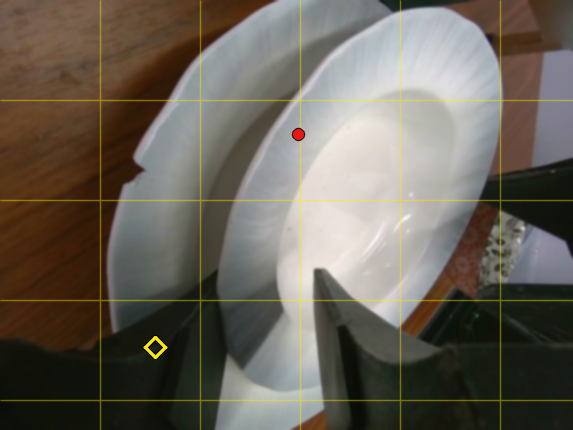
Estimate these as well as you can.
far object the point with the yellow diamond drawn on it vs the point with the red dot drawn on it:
The point with the red dot drawn on it
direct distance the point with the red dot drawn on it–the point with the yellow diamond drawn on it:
7.3 cm
